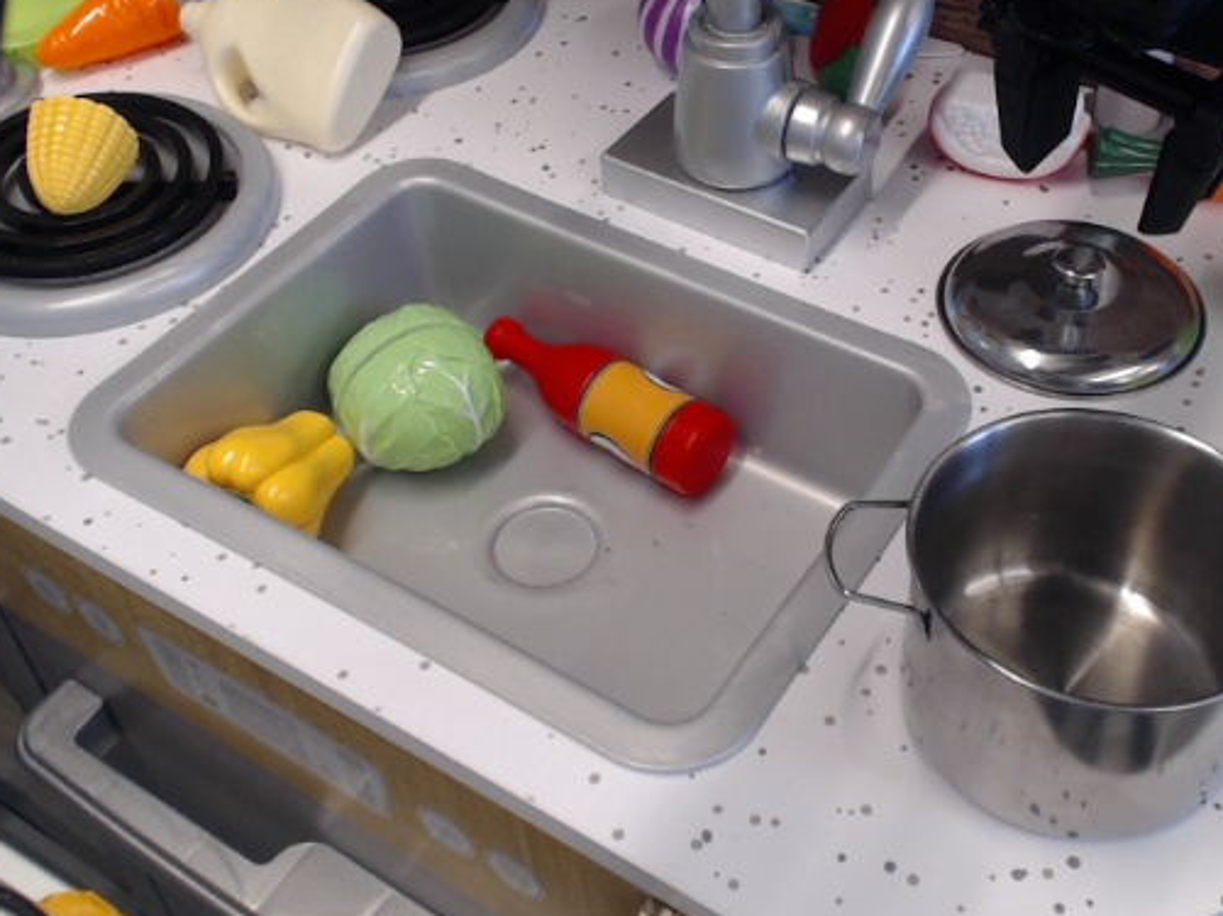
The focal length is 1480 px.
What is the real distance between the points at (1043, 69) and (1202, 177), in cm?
6.0
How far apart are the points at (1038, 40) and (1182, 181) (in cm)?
6.0
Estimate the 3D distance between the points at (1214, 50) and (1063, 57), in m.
0.05
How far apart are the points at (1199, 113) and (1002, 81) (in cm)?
6.6
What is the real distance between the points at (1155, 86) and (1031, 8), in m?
0.04
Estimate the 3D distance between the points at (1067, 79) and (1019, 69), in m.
0.03
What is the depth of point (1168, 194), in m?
0.44
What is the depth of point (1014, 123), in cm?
46.6
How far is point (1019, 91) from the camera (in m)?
0.46
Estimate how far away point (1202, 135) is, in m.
0.42
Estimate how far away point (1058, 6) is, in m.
0.45
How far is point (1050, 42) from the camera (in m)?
0.45
